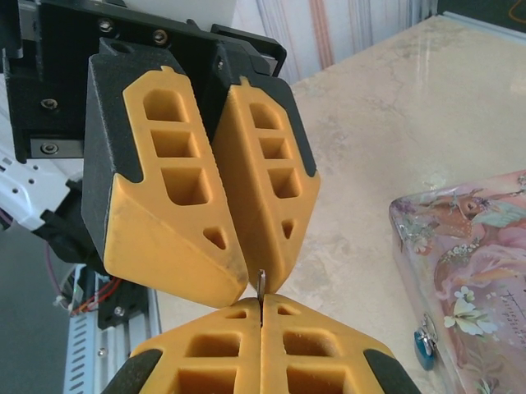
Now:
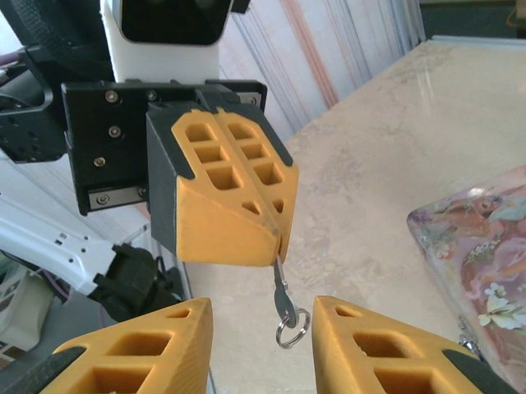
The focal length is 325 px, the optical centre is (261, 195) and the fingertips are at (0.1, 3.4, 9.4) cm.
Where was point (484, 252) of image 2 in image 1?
[461, 254]
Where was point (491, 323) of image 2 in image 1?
[454, 326]
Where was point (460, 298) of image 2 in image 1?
[429, 296]
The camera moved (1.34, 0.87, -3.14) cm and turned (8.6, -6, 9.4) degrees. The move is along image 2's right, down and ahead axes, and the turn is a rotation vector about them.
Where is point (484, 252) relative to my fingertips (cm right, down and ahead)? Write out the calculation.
Match in image 1: (461, 254)
Lens distortion: small
With the camera's turn undone = (461, 254) rotated by (-8.6, 6, -9.4) degrees = (531, 272)
Parallax in x = 531 - 484 = 47 px
Pixels from centre = 531 - 261 = 270 px
Depth = (focal length * move right - pixels from centre * move ahead) / parallax = (325 * 1.34 - 270 * (-3.14)) / 47 = (435.5 - (-847.8)) / 47 = 1283.3 / 47 = 27.3 cm
Right of the camera ~ 19.0 cm
Down from the camera ~ 4.9 cm
From the fingertips = (right, down, depth) - fingertips = (19.0, 4.9, 27.3) - (0.1, 3.4, 9.4) = (18.9, 1.5, 17.9) cm
Is that point where the fingertips would close? no
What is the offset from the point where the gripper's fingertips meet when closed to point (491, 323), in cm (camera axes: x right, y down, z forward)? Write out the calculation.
Match in image 1: (454, 326)
Lens distortion: small
With the camera's turn undone = (454, 326) rotated by (-8.6, 6, -9.4) degrees = (547, 357)
Parallax in x = 547 - 491 = 56 px
Pixels from centre = 547 - 261 = 286 px
Depth = (focal length * move right - pixels from centre * move ahead) / parallax = (325 * 1.34 - 286 * (-3.14)) / 56 = (435.5 - (-898.04)) / 56 = 1333.54 / 56 = 23.8 cm
Right of the camera ~ 17.1 cm
Down from the camera ~ 9.6 cm
From the fingertips = (right, down, depth) - fingertips = (17.1, 9.6, 23.8) - (0.1, 3.4, 9.4) = (17.0, 6.2, 14.4) cm
Is that point where the fingertips would close? no
